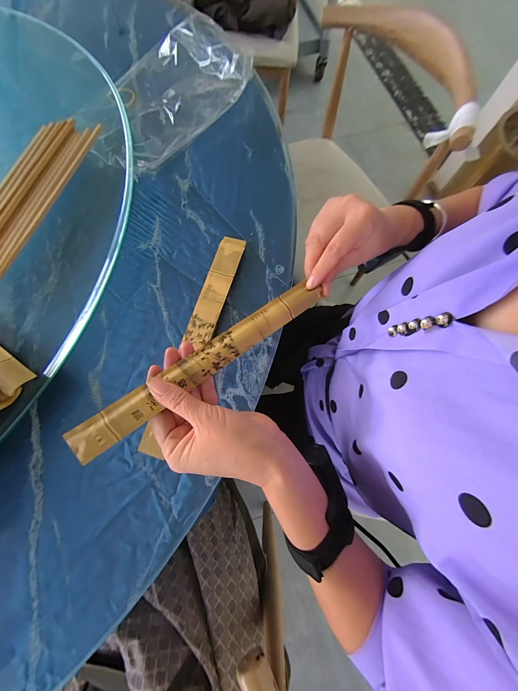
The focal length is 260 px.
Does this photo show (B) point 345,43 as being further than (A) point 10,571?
Yes

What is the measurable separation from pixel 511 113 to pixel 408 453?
129.0 cm

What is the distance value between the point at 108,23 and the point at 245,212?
53.3 centimetres

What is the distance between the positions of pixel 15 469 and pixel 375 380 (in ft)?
1.288

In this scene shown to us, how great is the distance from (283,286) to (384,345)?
144 millimetres

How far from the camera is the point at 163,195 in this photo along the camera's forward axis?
14.54 inches

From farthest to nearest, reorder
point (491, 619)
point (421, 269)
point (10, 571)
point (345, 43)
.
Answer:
point (345, 43) > point (10, 571) > point (421, 269) > point (491, 619)

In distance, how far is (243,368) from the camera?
308mm

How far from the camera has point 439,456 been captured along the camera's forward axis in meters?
0.172

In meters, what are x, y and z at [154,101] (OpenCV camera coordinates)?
(-0.173, -0.405, 0.405)

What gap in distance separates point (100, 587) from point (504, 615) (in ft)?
1.044

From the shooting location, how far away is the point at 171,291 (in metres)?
0.334

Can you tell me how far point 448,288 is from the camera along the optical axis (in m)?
0.191

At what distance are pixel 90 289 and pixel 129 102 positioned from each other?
1.200 ft

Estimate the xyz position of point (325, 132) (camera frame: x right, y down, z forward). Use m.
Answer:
(0.201, -0.644, 0.746)

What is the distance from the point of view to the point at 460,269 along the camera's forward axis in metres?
0.191

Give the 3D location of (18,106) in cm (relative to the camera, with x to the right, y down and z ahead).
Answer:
(-38.8, -38.7, 39.5)

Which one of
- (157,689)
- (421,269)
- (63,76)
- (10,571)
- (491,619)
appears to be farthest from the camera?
(63,76)

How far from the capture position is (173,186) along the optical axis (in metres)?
0.372

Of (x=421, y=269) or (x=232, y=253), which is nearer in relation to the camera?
(x=421, y=269)

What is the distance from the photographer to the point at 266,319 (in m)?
0.253

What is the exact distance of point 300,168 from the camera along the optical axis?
73.6 centimetres

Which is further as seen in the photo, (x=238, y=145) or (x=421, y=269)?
(x=238, y=145)
